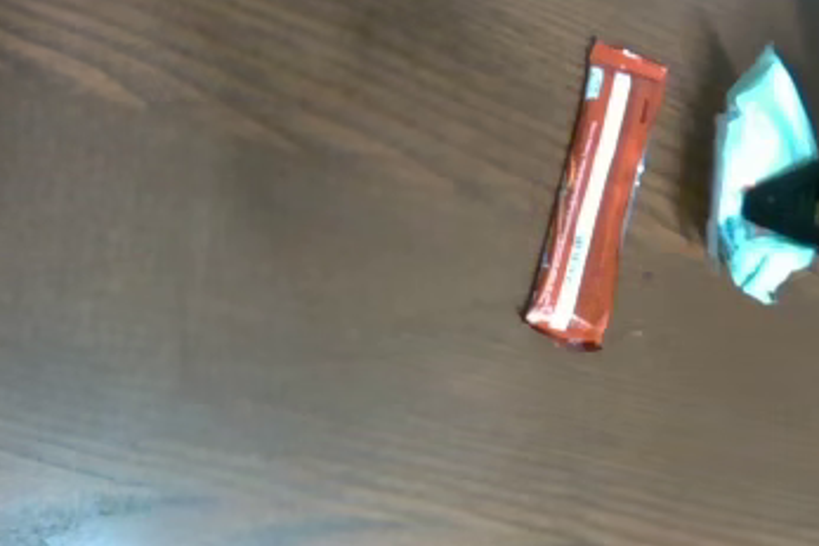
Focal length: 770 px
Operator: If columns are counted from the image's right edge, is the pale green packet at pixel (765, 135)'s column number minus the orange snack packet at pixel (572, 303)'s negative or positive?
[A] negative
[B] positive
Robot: A
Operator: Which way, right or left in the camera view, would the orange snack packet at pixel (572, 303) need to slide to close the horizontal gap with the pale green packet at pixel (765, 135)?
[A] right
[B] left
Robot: A
